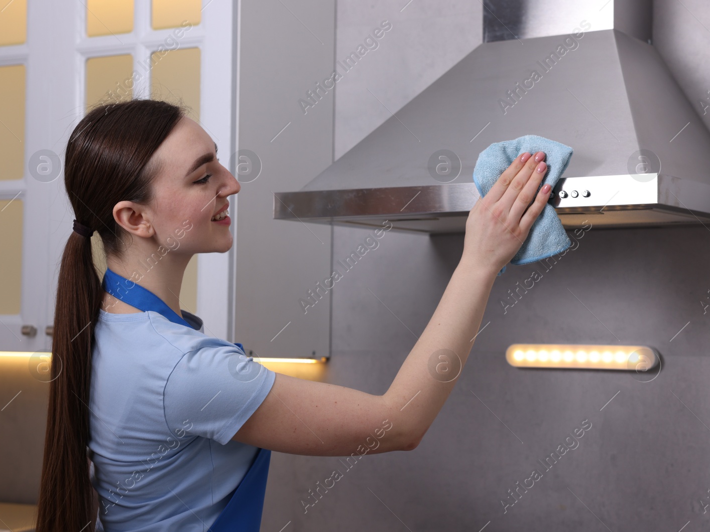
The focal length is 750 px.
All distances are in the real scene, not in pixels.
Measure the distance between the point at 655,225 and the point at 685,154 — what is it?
27 cm

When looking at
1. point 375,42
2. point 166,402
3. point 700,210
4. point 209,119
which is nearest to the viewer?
point 166,402

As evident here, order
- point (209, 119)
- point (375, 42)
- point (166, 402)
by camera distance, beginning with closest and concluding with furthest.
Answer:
1. point (166, 402)
2. point (209, 119)
3. point (375, 42)

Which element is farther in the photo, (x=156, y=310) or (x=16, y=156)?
(x=16, y=156)

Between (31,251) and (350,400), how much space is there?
1.01 metres

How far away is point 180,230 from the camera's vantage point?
819 millimetres

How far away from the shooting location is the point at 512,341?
1546 millimetres

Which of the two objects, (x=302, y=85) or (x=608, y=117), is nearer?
(x=608, y=117)

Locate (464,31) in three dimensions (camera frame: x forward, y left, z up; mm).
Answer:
(1620, -237, 507)

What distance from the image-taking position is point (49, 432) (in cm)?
82

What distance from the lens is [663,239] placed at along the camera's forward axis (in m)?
1.43

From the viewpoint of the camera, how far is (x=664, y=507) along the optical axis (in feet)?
4.64

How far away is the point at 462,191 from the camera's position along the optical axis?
98cm

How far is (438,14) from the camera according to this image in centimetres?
164

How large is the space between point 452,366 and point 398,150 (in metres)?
0.52

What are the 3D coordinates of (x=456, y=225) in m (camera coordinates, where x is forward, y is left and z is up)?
(1.42, -0.19, 0.08)

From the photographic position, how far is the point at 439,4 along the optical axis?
164 centimetres

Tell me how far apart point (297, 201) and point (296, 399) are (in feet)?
1.65

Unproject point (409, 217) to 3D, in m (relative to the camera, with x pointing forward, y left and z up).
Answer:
(1.18, -0.09, 0.08)

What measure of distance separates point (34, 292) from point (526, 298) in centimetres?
100

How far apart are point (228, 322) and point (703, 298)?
34.5 inches

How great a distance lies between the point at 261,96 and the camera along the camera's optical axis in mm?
1451

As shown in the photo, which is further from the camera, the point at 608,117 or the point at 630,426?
the point at 630,426
